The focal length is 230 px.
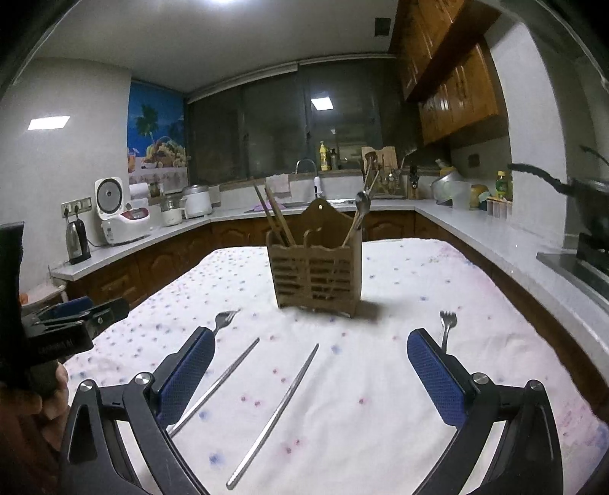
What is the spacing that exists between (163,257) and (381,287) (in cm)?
123.8

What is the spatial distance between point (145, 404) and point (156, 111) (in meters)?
2.595

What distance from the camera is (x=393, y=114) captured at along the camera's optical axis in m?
1.712

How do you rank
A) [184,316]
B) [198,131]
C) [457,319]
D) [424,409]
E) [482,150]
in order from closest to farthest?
[424,409]
[457,319]
[184,316]
[482,150]
[198,131]

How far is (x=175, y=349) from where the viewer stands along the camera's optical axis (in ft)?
0.999

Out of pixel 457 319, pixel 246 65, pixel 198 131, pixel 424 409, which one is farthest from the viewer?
pixel 198 131

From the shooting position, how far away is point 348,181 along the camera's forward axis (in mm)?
1836

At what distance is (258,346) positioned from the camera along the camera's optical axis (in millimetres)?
314

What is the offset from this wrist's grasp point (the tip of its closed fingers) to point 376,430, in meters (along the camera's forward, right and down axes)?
(0.041, 0.062, 0.121)

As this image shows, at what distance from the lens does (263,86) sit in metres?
1.863

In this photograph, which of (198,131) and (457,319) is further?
(198,131)

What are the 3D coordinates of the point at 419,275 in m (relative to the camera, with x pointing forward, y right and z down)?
(0.479, 0.244, 0.031)

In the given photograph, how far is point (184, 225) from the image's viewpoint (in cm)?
140.4

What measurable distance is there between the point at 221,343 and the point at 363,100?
7.309 ft

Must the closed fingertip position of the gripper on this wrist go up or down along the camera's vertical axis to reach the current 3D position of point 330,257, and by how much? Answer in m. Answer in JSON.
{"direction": "up", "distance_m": 0.043}

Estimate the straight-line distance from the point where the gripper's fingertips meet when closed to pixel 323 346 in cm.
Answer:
19.5

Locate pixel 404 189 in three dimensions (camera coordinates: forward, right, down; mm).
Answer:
(1648, 731, -553)

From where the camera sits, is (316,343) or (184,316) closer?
(316,343)

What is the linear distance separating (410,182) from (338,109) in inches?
38.58

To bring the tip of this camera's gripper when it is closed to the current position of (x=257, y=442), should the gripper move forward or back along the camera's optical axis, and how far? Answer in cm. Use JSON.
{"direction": "forward", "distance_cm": 3.9}

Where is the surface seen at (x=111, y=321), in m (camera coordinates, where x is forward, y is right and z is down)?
(0.137, -0.163, 0.049)

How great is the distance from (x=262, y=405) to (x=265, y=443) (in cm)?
5.0

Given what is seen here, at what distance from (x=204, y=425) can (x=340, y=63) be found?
257.0 cm

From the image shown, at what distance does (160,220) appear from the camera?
1587 mm

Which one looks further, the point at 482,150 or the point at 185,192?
the point at 185,192

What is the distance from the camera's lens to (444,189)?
1179 millimetres

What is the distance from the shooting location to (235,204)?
211.9 centimetres
